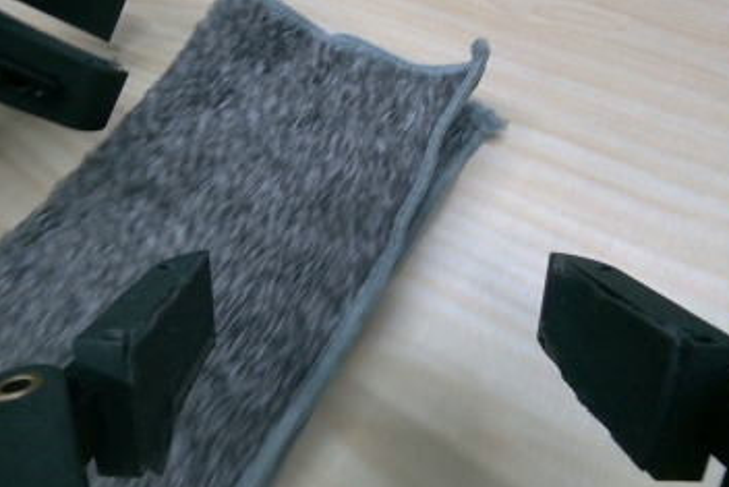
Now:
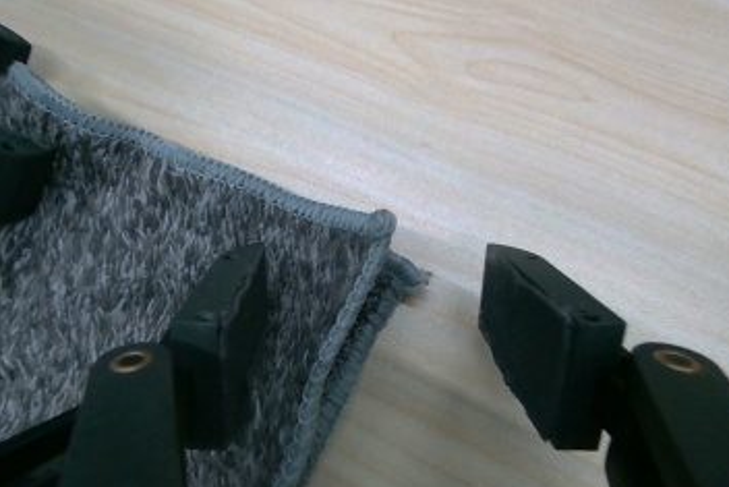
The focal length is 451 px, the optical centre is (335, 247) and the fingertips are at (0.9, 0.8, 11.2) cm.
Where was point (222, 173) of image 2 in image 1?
[369, 49]
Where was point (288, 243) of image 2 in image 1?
[411, 92]
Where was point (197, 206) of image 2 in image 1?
[351, 67]
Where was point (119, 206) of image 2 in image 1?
[294, 70]
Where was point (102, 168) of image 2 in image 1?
[285, 46]
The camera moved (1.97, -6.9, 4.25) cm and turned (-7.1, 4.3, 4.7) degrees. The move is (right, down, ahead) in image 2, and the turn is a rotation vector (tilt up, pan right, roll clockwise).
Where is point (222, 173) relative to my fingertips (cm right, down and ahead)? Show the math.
Match in image 1: (369, 49)
Lens distortion: small
Without the rotation = (369, 49) rotated by (7.1, -4.3, -4.7) degrees = (316, -22)
Parallax in y = -22 − 173 = -195 px
Pixels from centre = -22 − 247 = -269 px
Depth = (focal length × move down − pixels from centre × move ahead) / parallax = (451 × (-6.9) − (-269) × 4.25) / (-195) = (-3111.9 − (-1143.25)) / (-195) = -1968.65 / (-195) = 10.1 cm
Right of the camera = (x − centre x) × depth / focal length = (222 − 335) × 10.1 / 451 = -2.5 cm
Down from the camera = (y − centre y) × depth / focal length = (173 − 247) × 10.1 / 451 = -1.7 cm
Offset = (right, down, depth) − fingertips = (-2.5, -1.7, 10.1) − (0.9, 0.8, 11.2) = (-3.4, -2.5, -1.1) cm
If I closed now, would that point be between the fingertips? no
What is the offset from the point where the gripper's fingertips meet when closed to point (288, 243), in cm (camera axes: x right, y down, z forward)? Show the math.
Match in image 1: (411, 92)
Lens distortion: small
Without the rotation = (411, 92) rotated by (7.1, -4.3, -4.7) degrees = (364, 23)
Parallax in y = 23 − 243 = -220 px
Pixels from centre = 23 − 247 = -224 px
Depth = (focal length × move down − pixels from centre × move ahead) / parallax = (451 × (-6.9) − (-224) × 4.25) / (-220) = (-3111.9 − (-952)) / (-220) = -2159.9 / (-220) = 9.8 cm
Right of the camera = (x − centre x) × depth / focal length = (288 − 335) × 9.8 / 451 = -1.0 cm
Down from the camera = (y − centre y) × depth / focal length = (243 − 247) × 9.8 / 451 = -0.1 cm
Offset = (right, down, depth) − fingertips = (-1.0, -0.1, 9.8) − (0.9, 0.8, 11.2) = (-1.9, -0.9, -1.4) cm
If I closed now, would that point be between the fingertips? maybe
